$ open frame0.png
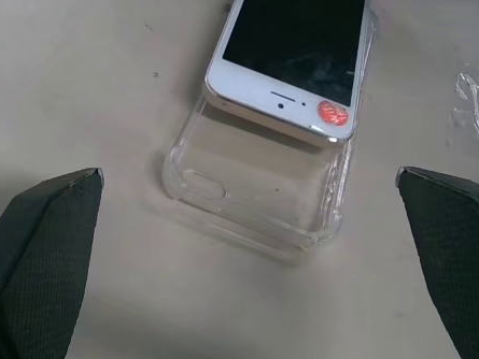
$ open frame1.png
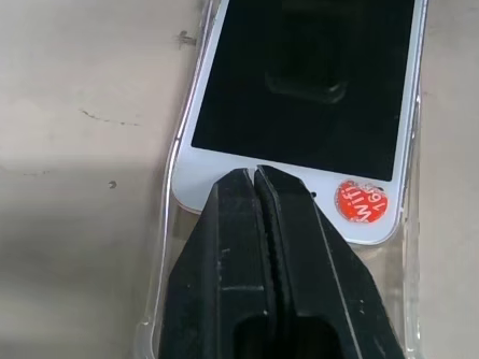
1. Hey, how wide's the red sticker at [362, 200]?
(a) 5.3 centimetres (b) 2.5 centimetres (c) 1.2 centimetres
c
